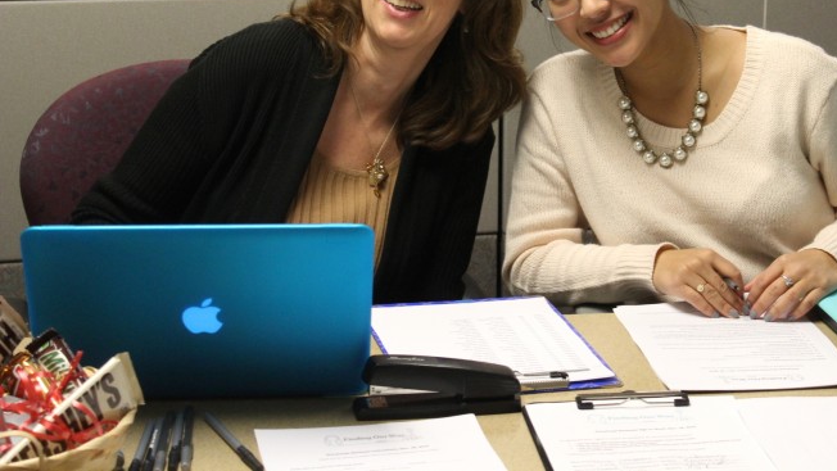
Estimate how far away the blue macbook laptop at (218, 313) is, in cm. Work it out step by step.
Edges: (28, 313), (371, 310)
Physical span ≈ 36.6 cm
Apparent span = sqrt((371 - 28)^2 + (313 - 310)^2) = 343 px
Focal length ≈ 1270 px
Depth = focal length * physical span / apparent span = 1270 * 36.6 / 343 = 135.5 cm
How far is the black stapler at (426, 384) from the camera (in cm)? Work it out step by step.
Edges: (353, 401), (520, 399)
Physical span ≈ 19.0 cm
Apparent span = sqrt((520 - 353)^2 + (401 - 399)^2) = 167 px
Depth = focal length * physical span / apparent span = 1270 * 19.0 / 167 = 144.5 cm
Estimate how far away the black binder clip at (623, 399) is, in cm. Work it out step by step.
Edges: (575, 401), (689, 397)
Physical span ≈ 13.2 cm
Apparent span = sqrt((689 - 575)^2 + (401 - 397)^2) = 114 px
Depth = focal length * physical span / apparent span = 1270 * 13.2 / 114 = 147.1 cm
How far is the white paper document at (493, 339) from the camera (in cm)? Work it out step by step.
Edges: (371, 328), (614, 373)
Physical span ≈ 31.9 cm
Apparent span = sqrt((614 - 371)^2 + (373 - 328)^2) = 247 px
Depth = focal length * physical span / apparent span = 1270 * 31.9 / 247 = 164.0 cm
